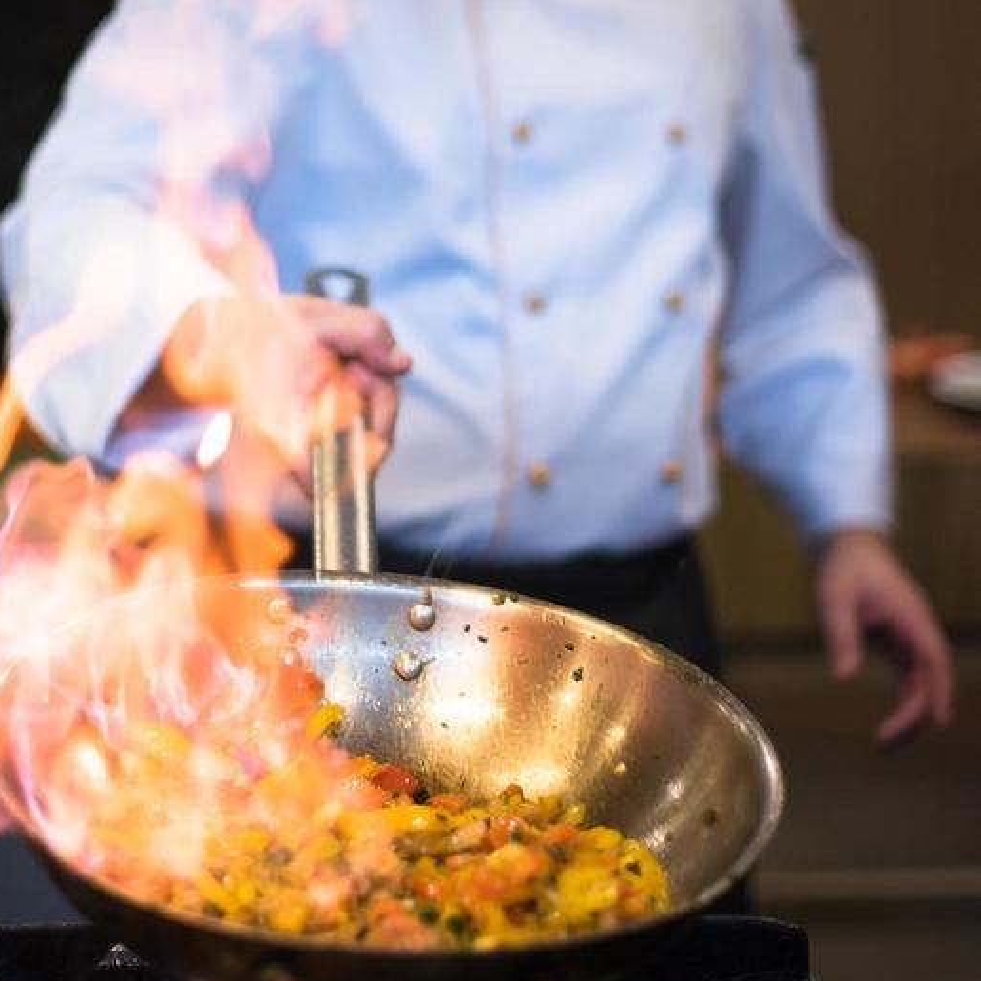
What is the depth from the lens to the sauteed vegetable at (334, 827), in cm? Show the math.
Opposite edges: (71, 773), (642, 846)
True size across the line of sight ≈ 28.1 cm
Size in pixels = √((642 - 71)² + (846 - 773)²) = 576 px
Focal length ≈ 1970 px
Depth = focal length × true size / size in pixels = 1970 × 28.1 / 576 = 96.1 cm
